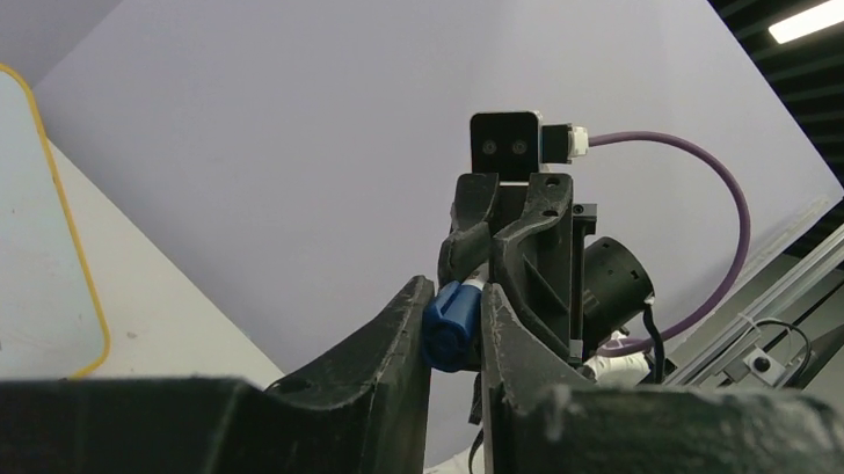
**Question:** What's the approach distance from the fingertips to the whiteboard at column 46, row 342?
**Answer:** It's 10.7 centimetres.

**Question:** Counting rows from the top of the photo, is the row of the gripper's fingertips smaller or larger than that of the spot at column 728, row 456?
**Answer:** The row number is smaller for the gripper's fingertips.

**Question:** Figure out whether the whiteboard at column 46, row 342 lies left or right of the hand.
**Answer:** From what I can see, left.

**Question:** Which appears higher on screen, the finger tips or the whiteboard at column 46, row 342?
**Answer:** The finger tips are higher in the 2D image.

